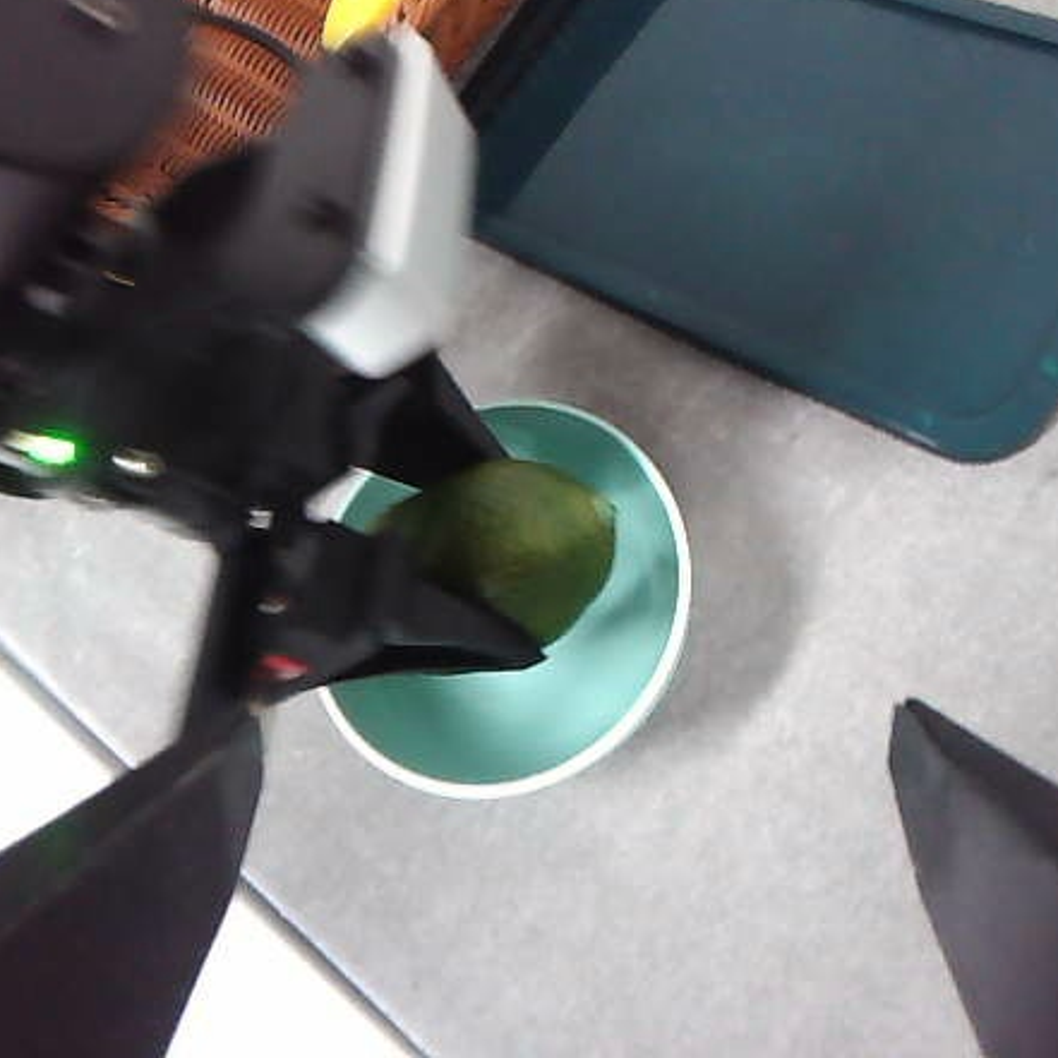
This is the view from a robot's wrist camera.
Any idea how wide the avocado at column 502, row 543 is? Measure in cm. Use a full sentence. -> The avocado at column 502, row 543 measures 5.3 cm across.
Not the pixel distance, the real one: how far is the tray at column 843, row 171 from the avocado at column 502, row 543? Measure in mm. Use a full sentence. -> The direct distance between the tray at column 843, row 171 and the avocado at column 502, row 543 works out to 216 mm.
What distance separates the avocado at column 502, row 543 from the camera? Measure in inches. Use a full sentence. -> The estimated depth of the avocado at column 502, row 543 from the camera is 10.3 in.
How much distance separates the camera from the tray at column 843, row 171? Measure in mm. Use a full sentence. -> The z-distance from the camera to the tray at column 843, row 171 is 394 mm.
